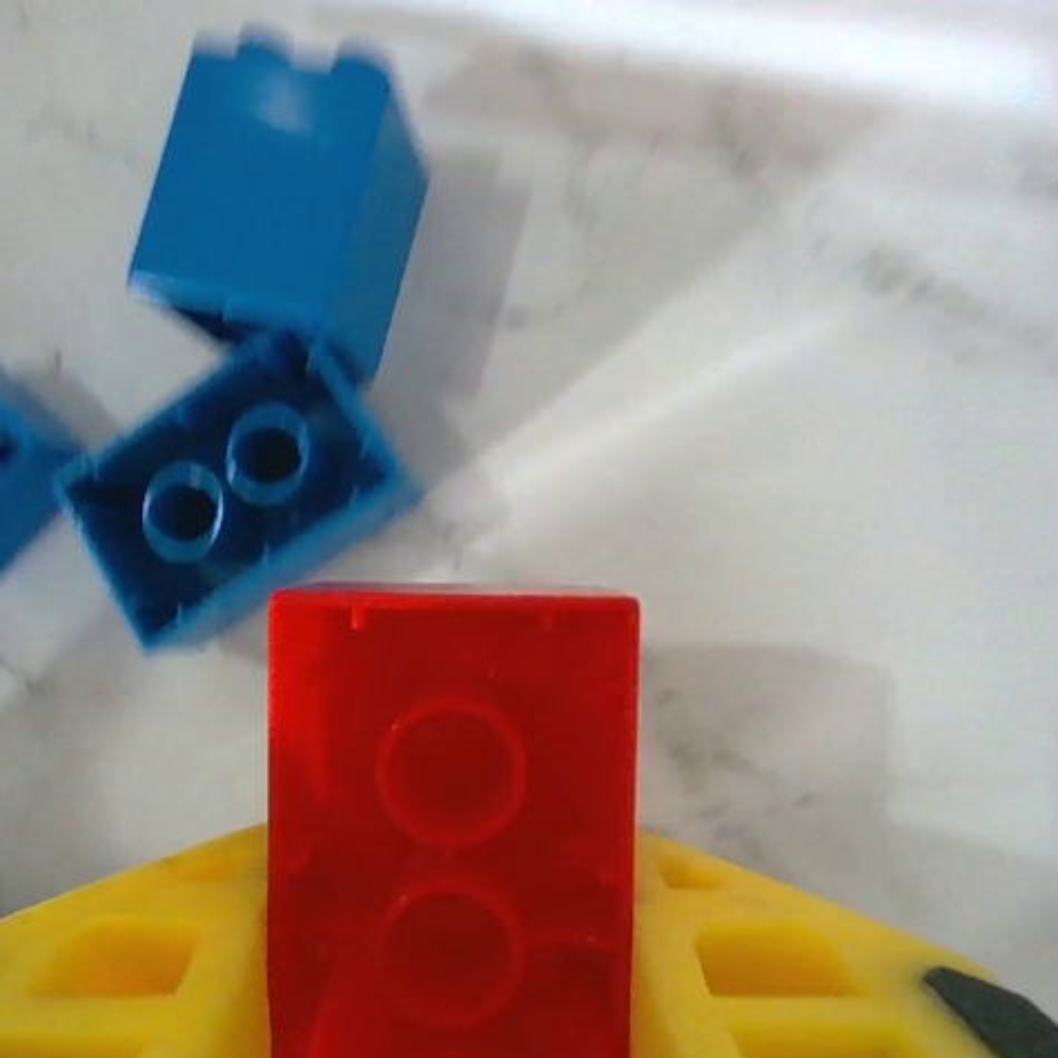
Q1. Grasp planning: width of the blue brick seen at (290, 188)? Tell me briefly.
A1. 4.1 cm

Q2. Is the blue brick seen at (290, 188) nearer to the camera than the red lego seen at (457, 725), or the other way round? Answer in a sentence.
A2. The nearer one is the red lego.

